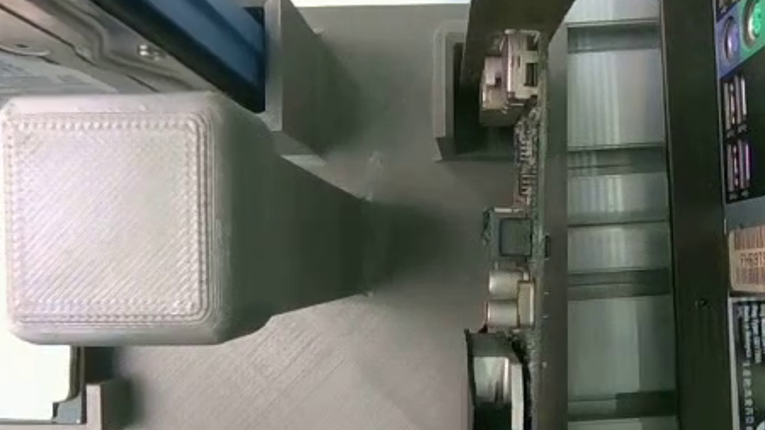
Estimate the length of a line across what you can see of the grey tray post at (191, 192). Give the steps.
True size ≈ 2.9 cm
Endpoints: (189, 94), (196, 344)
Size in the image = sqrt((196 - 189)^2 + (344 - 94)^2) = 250 px
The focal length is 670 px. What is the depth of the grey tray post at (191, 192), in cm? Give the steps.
Depth = focal length * true size / size in the image = 670 * 2.9 / 250 = 7.8 cm
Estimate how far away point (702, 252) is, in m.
0.200
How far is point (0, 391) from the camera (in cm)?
20.3
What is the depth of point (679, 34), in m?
0.197
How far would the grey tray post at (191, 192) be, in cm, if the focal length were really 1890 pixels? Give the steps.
Depth = focal length * true size / size in the image = 1890 * 2.9 / 250 = 21.9 cm
